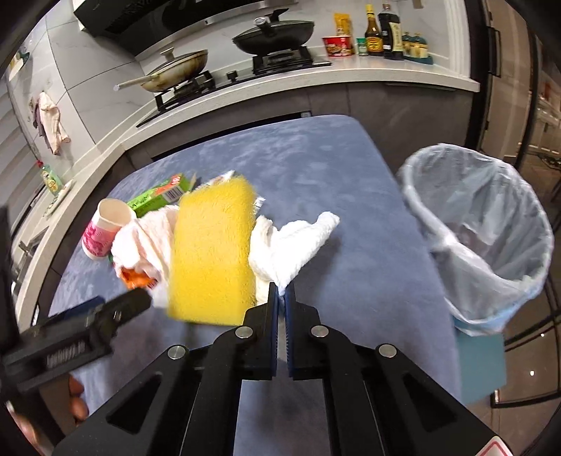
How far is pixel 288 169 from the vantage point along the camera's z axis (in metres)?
0.289

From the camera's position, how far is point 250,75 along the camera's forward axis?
2.052 feet

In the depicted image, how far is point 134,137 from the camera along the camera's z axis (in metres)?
0.581

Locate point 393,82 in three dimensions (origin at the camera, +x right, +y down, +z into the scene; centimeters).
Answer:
(32.8, -45.2, 45.9)

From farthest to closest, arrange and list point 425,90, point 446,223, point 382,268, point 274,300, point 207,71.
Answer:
point 207,71 > point 425,90 > point 446,223 > point 382,268 > point 274,300

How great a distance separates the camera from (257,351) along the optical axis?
7.1 centimetres

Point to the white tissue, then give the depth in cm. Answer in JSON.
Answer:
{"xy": [288, 246], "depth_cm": 14.8}

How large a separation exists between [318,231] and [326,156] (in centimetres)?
18.1

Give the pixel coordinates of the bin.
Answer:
(480, 239)

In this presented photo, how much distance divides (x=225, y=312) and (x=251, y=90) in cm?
58.7

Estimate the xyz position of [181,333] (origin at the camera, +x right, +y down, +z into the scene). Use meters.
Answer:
(-0.095, 0.092, 0.175)

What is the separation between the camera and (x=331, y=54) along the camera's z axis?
2.255ft

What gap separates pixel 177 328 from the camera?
17.9 centimetres

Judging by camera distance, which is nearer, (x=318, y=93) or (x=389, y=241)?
(x=389, y=241)

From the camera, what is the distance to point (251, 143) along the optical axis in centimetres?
37.3

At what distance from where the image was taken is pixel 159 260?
196 millimetres

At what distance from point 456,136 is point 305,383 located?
923 mm

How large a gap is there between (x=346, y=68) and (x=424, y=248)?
56.6 cm

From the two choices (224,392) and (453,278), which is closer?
(224,392)
